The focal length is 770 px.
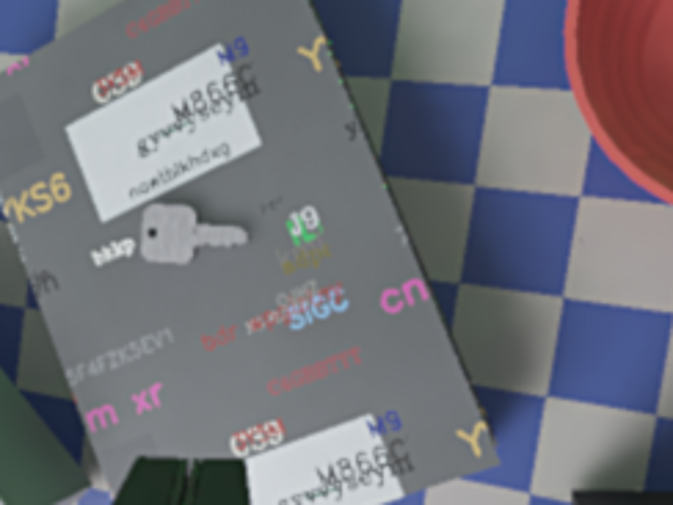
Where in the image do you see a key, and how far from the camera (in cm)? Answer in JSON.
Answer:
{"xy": [183, 233], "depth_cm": 27.2}

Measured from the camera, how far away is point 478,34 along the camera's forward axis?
0.29 metres

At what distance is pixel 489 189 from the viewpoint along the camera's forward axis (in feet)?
0.94

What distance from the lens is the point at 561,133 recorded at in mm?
285

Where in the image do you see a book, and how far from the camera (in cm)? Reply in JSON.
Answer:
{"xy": [257, 318], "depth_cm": 26.9}

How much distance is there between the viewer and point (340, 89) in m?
0.27

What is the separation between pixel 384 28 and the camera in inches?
11.70

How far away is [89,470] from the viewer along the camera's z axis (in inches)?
12.23

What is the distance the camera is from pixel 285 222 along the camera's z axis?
26.9cm

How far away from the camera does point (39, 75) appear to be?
0.29m
